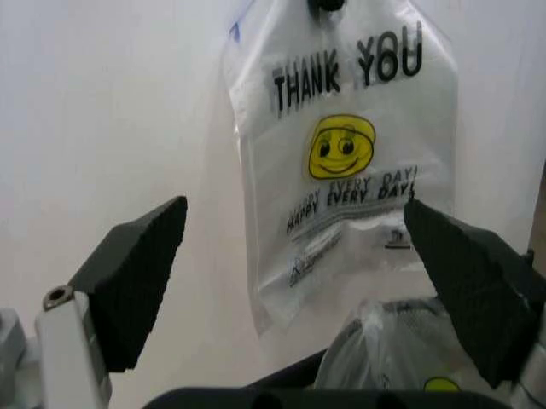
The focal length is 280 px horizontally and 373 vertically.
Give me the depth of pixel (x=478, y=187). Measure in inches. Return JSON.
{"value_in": 21.8}

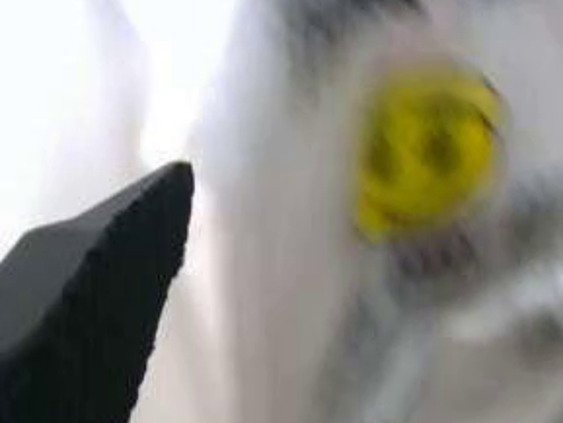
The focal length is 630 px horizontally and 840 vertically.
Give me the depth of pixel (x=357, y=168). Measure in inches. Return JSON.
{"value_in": 11.2}

